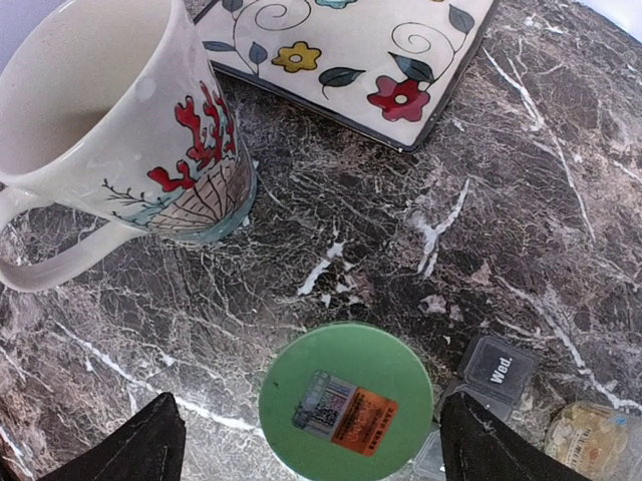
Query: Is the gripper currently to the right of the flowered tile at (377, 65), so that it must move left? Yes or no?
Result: no
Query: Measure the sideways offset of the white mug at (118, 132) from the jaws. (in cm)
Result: left: 5.4
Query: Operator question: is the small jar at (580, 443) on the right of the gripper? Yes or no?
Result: yes
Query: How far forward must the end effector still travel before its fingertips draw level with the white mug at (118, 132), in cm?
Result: 2.5
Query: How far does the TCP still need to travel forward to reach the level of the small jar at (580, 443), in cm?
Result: 0.6
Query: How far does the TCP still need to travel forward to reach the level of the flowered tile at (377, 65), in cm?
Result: 18.7
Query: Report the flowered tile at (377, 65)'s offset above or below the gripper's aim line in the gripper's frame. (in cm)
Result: up: 10.5
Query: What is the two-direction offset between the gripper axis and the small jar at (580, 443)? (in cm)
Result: right: 15.2 / down: 7.2
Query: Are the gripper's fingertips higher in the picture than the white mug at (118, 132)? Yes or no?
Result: no
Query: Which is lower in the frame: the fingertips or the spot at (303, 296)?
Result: the fingertips
